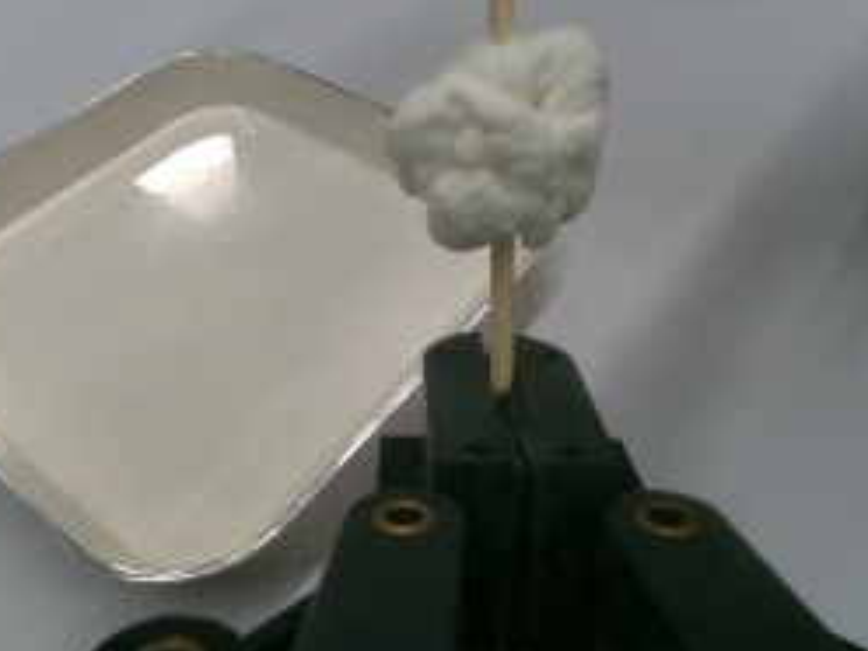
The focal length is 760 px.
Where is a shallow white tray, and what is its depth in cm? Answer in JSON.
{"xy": [152, 309], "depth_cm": 20.7}
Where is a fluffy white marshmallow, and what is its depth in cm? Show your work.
Location: (498, 127)
Endpoints: (386, 146), (600, 135)
Size in the image = √((600 - 386)² + (146 - 135)²) = 214 px
True size ≈ 2.5 cm
Depth = focal length · true size / size in the image = 760 · 2.5 / 214 = 8.9 cm
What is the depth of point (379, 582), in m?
0.063
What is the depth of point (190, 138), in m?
0.254
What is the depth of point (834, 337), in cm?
20.1
